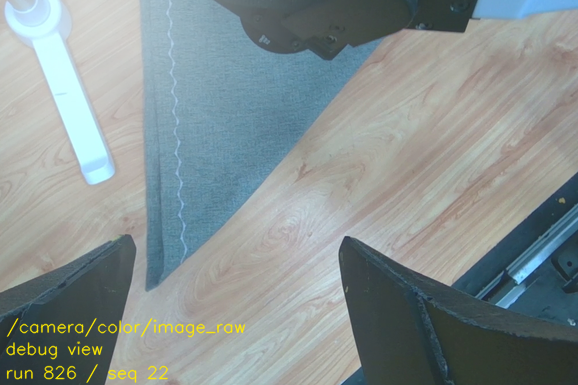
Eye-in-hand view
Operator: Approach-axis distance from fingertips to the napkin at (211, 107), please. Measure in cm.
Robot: Roughly 25.3cm
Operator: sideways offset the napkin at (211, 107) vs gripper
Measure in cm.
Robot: Left: 3.1cm
